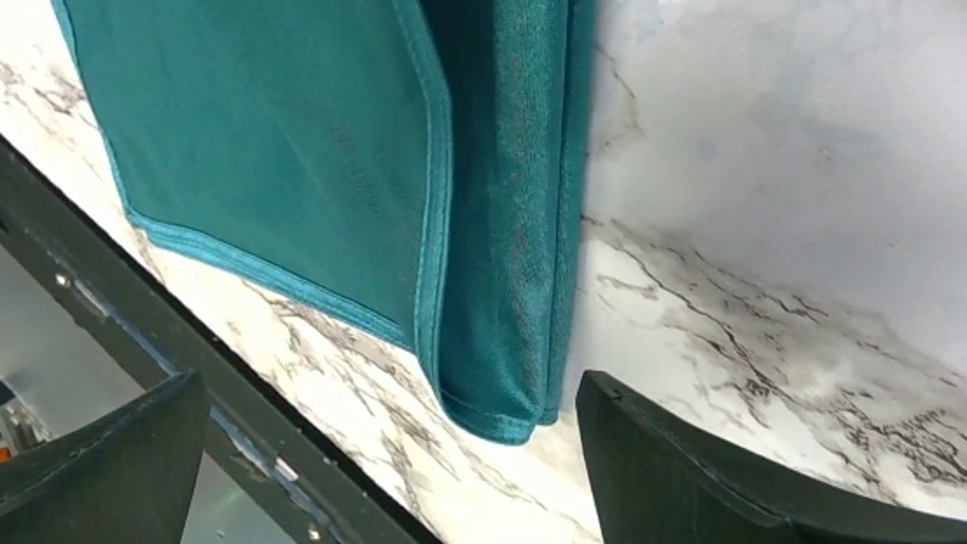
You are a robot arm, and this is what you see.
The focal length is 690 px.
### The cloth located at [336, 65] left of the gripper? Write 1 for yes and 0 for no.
1

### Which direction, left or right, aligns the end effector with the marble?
right

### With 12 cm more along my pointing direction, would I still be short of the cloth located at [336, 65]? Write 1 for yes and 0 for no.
0

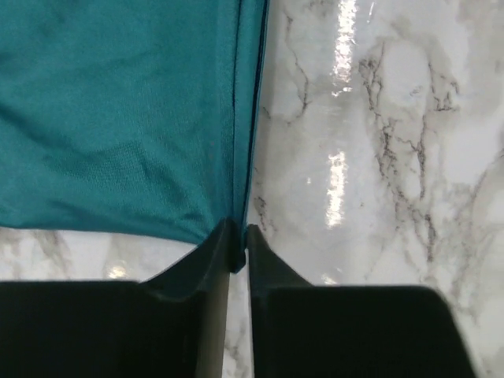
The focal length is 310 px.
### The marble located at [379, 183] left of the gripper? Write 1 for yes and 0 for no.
0

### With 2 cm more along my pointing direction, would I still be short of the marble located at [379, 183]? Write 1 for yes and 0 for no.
1

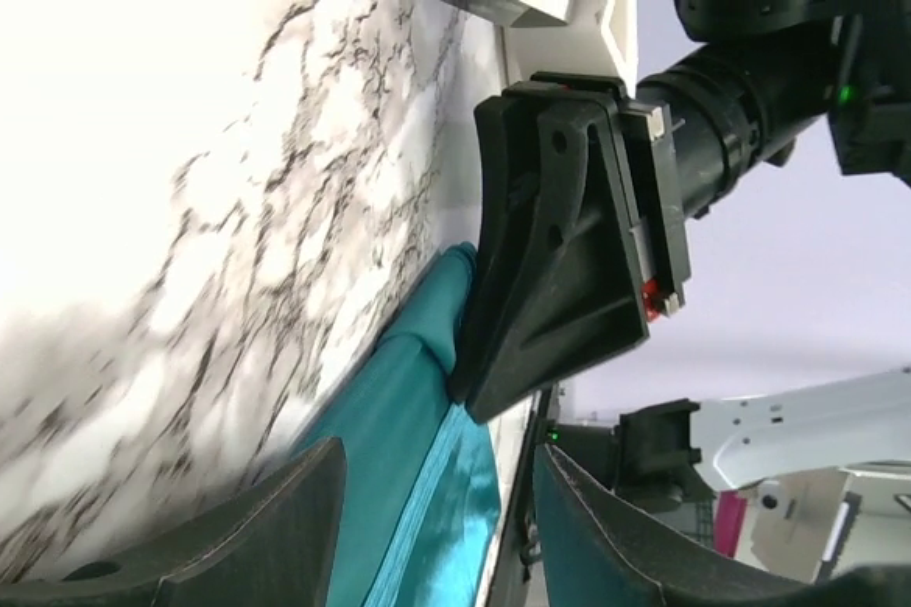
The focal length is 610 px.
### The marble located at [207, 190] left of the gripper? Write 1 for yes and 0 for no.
1

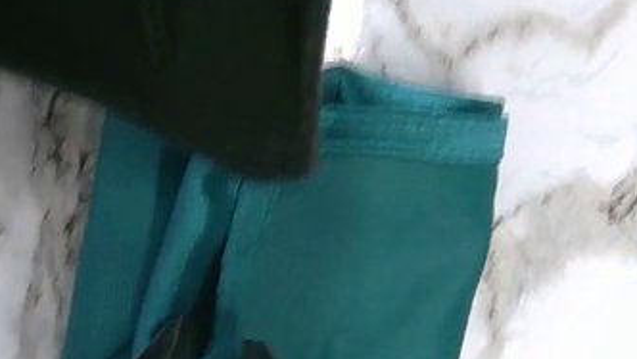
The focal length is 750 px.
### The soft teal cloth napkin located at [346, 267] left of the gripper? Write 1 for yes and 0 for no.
0

